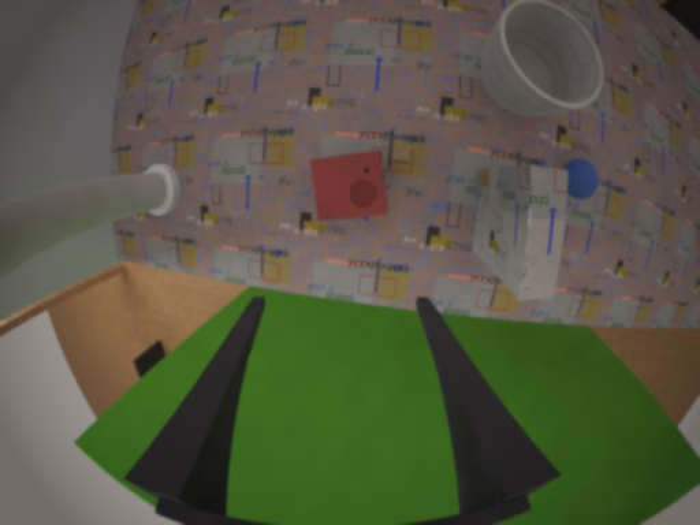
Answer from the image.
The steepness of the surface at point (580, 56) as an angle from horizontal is 88°.
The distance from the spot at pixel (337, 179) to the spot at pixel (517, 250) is 0.229 m.
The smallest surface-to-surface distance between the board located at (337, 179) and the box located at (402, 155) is 0.014 m.
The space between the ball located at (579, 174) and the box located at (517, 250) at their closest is 0.087 m.
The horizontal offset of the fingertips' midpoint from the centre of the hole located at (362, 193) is 0.043 m.
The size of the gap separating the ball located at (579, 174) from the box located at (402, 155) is 0.216 m.
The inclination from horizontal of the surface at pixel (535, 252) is 0°.
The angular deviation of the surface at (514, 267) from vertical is 0°.
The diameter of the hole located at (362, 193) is 0.036 m.
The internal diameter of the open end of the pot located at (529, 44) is 0.123 m.
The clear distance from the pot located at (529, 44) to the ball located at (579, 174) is 0.069 m.
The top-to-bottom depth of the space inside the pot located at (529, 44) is 0.105 m.
